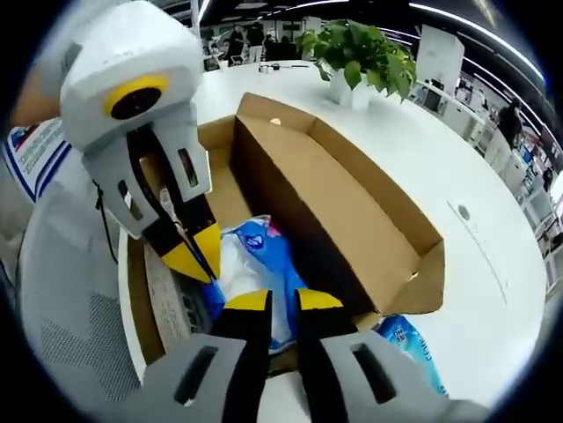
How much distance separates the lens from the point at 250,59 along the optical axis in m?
3.817

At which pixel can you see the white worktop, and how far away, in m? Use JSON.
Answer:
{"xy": [422, 167], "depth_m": 0.319}

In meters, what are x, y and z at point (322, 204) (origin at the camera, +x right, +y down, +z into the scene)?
(0.033, -0.003, 0.152)

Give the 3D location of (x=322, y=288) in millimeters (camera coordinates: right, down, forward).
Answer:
(33, 67, 143)

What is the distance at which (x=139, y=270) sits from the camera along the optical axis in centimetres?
12.0

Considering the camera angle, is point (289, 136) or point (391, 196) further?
point (289, 136)

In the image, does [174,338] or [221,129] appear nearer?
[174,338]

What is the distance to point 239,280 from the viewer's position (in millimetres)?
140

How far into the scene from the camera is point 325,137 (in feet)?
0.990

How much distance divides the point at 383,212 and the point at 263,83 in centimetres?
74.2

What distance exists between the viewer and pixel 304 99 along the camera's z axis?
52.5 centimetres

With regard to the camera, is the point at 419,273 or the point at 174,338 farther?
the point at 419,273

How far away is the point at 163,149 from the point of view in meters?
0.094

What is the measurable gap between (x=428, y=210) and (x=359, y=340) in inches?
11.84

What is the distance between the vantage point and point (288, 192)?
16.0 cm

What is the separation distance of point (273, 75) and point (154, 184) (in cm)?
87.3

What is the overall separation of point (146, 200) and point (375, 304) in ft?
0.501

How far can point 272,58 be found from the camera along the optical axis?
7.388ft
